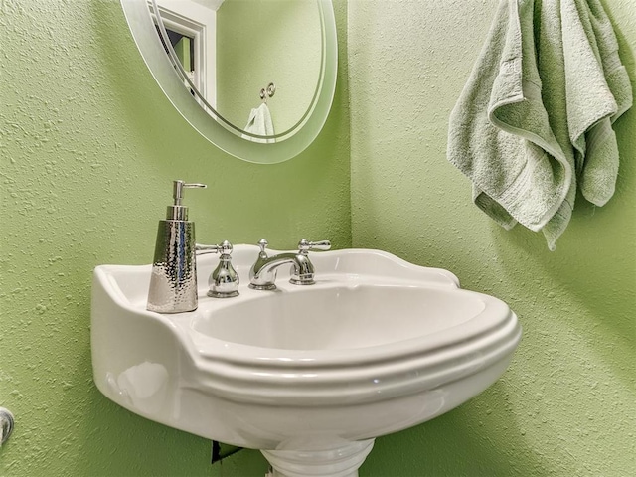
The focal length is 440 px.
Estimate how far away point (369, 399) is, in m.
0.44
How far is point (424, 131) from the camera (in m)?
0.94
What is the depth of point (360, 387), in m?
0.44
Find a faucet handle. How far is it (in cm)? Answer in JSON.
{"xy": [222, 272], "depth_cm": 71.9}
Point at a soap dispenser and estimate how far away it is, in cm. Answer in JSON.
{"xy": [175, 259], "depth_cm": 60.3}
